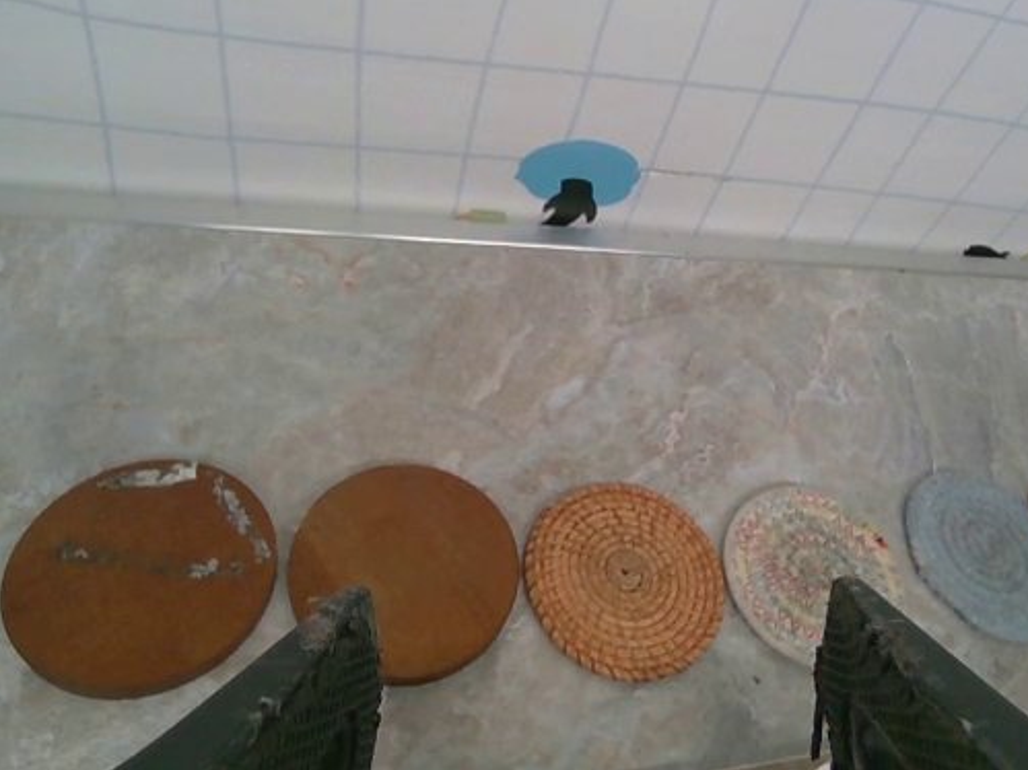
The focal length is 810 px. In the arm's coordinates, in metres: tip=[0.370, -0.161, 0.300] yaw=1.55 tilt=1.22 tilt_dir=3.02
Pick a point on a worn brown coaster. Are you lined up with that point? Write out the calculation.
Worn brown coaster: pixel (134, 575)
Going straight down, the gripper lands: below the picture
Gap right in the picture ~ -0.137 m
Gap up in the picture ~ 0.119 m
Picture right, in the arm's axes = (cos(yaw), sin(yaw)) = (cos(1.55), sin(1.55)) = (0.021, 1.000)
Picture up, in the arm's axes = (-sin(yaw), cos(yaw)) = (-1.000, 0.021)
Move = gap right * picture right + gap up * picture up = -0.137 * (0.021, 1.000) + 0.119 * (-1.000, 0.021) = (-0.122, -0.135) m
Target = tip + move = (0.370, -0.161) + (-0.122, -0.135) = (0.248, -0.296) m
Distance to move = sqrt((-0.122)**2 + (-0.135)**2) = 0.182 m
Lined up (within 0.02 m)? 0.182 >= 0.02, so no
